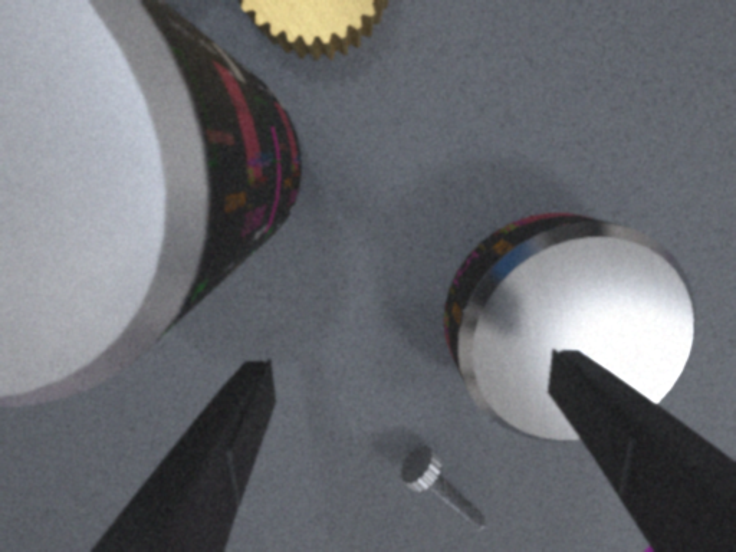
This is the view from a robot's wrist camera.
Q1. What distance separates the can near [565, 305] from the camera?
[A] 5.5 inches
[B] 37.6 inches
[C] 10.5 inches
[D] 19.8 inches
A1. [A]

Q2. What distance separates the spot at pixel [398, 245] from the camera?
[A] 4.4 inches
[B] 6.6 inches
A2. [B]

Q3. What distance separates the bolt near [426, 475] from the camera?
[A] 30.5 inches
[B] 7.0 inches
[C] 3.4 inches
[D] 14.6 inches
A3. [B]

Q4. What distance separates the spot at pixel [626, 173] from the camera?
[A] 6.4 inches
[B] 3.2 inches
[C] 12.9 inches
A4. [A]

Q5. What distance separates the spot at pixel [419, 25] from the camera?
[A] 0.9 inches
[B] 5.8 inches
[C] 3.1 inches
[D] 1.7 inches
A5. [B]

